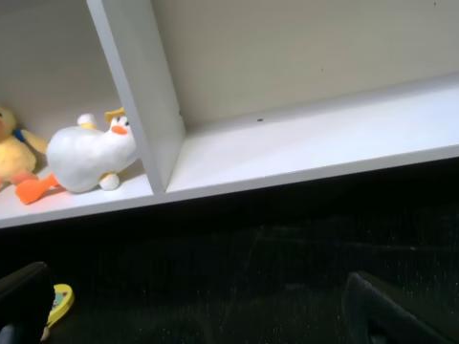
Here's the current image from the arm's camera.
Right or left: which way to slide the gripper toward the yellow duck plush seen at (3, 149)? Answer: left
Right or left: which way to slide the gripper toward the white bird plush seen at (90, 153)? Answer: left
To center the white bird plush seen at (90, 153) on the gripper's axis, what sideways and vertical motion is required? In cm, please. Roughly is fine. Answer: 13 left, 7 down
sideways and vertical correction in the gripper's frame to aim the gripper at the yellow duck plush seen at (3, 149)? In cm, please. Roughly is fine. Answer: 28 left, 10 down
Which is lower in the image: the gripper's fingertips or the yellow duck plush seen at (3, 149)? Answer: the gripper's fingertips
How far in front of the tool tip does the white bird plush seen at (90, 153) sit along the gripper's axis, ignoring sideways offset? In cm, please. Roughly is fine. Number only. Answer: 24
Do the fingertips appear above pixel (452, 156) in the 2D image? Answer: no
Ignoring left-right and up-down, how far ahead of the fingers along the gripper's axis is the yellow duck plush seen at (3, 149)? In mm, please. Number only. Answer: 318
